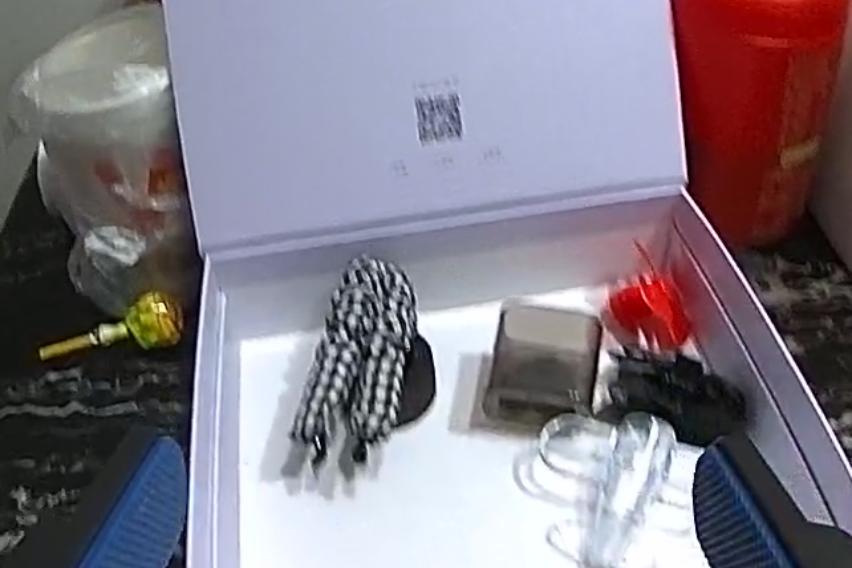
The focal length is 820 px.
Question: Select the object that is smaller in real life: the bagged cup or the grey metal case at 543,369. Return JSON.
Answer: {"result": "grey metal case"}

Question: With the bagged cup as the reference, is the grey metal case at 543,369 down or up on screen? Return JSON.
Answer: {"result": "down"}

Question: If you use the black-and-white checked hair clip at 353,362 as a reference, is the yellow lollipop on the left or the right in the photo? Return JSON.
Answer: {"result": "left"}

Question: Across the image, toward the red clip at 642,305, which way does the yellow lollipop need to go? Left or right? Return JSON.
Answer: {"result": "right"}

Question: Compared to the grey metal case at 543,369, is the yellow lollipop more to the left or to the right in this photo? Return JSON.
Answer: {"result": "left"}

Question: Measured from the bagged cup, is the black clip at 669,396 up or down in the camera frame? Return JSON.
Answer: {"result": "down"}

